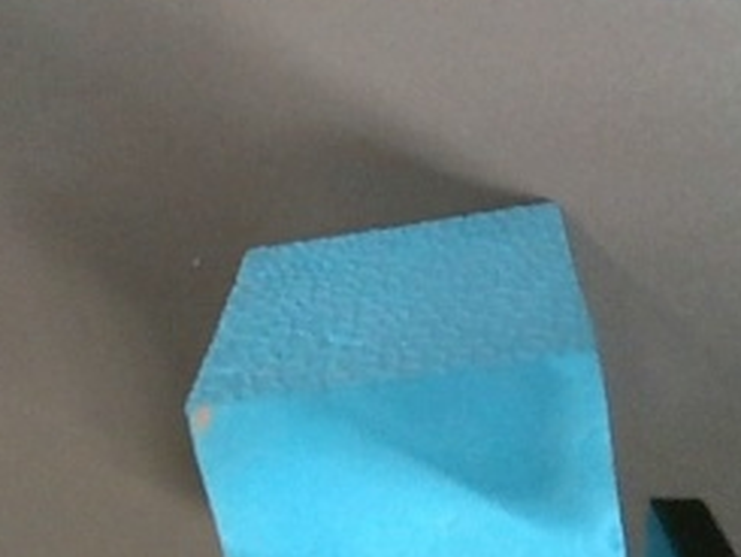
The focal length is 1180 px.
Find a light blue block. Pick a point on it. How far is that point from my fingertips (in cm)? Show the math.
Where the fingertips would meet: pixel (301, 556), depth ≈ 16.4 cm
Light blue block: pixel (397, 404), depth ≈ 15.5 cm
Forward = object depth − fingertip depth = 15.5 − 16.4 = -0.9 cm
Right of the fingertips ≈ 1.3 cm
Down from the fingertips ≈ -2.4 cm
Straight-line distance = √(forward² + right² + down²) = √((-0.9)² + 1.3² + (-2.4)²) = 2.9 cm
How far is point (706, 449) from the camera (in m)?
0.23
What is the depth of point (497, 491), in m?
0.16
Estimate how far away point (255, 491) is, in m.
0.16
